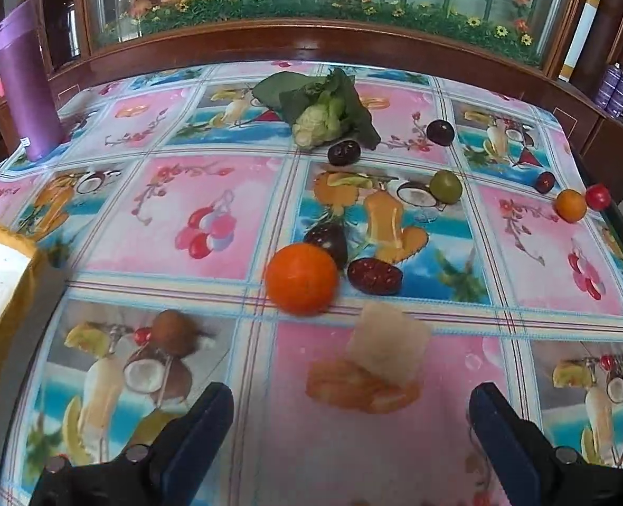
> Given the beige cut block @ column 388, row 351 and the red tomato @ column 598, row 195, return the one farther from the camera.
I'd go with the red tomato.
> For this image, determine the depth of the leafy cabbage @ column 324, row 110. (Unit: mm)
Somewhere near 250mm.
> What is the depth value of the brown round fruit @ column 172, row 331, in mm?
Roughly 137mm from the viewpoint.
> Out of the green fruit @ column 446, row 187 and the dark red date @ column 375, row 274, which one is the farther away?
That's the green fruit.
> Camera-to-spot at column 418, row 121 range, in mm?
It's 315mm away.
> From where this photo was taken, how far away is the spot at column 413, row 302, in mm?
I'd estimate 172mm.
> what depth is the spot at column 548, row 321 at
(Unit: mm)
About 164mm.
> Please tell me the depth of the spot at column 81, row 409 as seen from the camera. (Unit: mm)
125mm.
